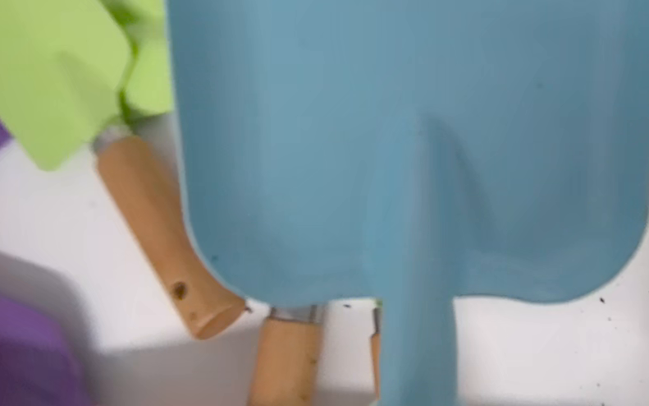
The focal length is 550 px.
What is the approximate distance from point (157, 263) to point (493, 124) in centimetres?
15.2

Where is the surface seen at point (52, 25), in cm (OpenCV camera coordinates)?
(-10.4, -6.6, 23.7)

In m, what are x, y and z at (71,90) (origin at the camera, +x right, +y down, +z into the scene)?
(-0.098, -0.043, 0.242)

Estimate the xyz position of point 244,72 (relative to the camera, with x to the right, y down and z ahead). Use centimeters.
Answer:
(-1.5, -2.5, 11.6)

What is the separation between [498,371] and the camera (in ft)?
0.642

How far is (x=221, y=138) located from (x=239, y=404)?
143 mm

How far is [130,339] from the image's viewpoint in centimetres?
25.4

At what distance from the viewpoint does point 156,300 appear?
0.250 m

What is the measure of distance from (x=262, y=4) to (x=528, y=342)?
0.144 meters

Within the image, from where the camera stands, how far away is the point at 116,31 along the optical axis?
23.1 cm

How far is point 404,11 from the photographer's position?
104 millimetres

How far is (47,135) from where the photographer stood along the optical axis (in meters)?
0.250

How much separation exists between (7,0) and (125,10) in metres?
0.045

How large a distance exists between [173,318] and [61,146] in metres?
0.080

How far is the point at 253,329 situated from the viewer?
232 mm

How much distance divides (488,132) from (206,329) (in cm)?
14.2

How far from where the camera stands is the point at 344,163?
0.371 ft

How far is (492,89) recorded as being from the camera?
10.2 cm
